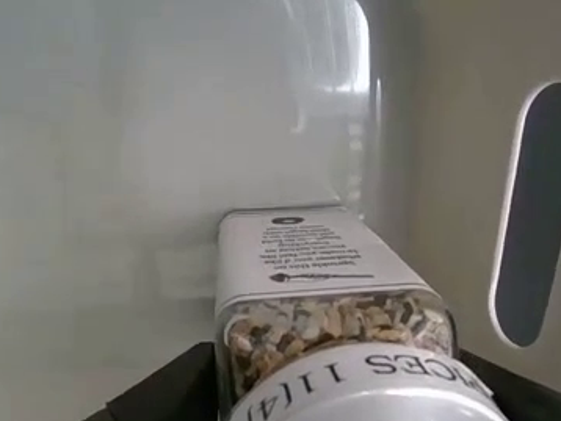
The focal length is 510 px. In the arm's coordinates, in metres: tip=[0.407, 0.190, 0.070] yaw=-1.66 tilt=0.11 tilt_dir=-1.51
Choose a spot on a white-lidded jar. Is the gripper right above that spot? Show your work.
White-lidded jar: pixel (347, 393)
Going straight down, the gripper lands at: (325, 364)
Gap right in the picture ≈ -0.006 m, ignoring height (the point only appears right of the landing spot because of the viewpoint)
Gap up in the picture ≈ 0.018 m, ignoring height (the point only appears below the landing spot because of the viewpoint)
Picture right, in the arm's axes = (cos(yaw), sin(yaw)) = (cos(-1.66), sin(-1.66)) = (-0.089, -0.996)
Picture up, in the arm's axes = (-sin(yaw), cos(yaw)) = (0.996, -0.089)
Move = gap right × picture right + gap up × picture up = -0.006 × (-0.089, -0.996) + 0.018 × (0.996, -0.089) = (0.018, 0.004) m
Goal = tip + move = (0.407, 0.190) + (0.018, 0.004) = (0.425, 0.194) m
Length of the move = √(0.018² + 0.004²) = 0.018 m
Lined up (within 0.02 m)? 0.018 < 0.02, so yes
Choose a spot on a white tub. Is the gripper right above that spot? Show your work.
White tub: pixel (8, 213)
Going straight down, the gripper lands at: (325, 364)
Gap right in the picture ≈ -0.083 m
Gap up in the picture ≈ 0.023 m
Picture right, in the arm's axes = (cos(yaw), sin(yaw)) = (cos(-1.66), sin(-1.66)) = (-0.089, -0.996)
Picture up, in the arm's axes = (-sin(yaw), cos(yaw)) = (0.996, -0.089)
Move = gap right × picture right + gap up × picture up = -0.083 × (-0.089, -0.996) + 0.023 × (0.996, -0.089) = (0.030, 0.081) m
Goal = tip + move = (0.407, 0.190) + (0.030, 0.081) = (0.437, 0.271) m
Length of the move = √(0.030² + 0.081²) = 0.086 m
Lined up (within 0.02 m)? 0.086 ≥ 0.02, so no
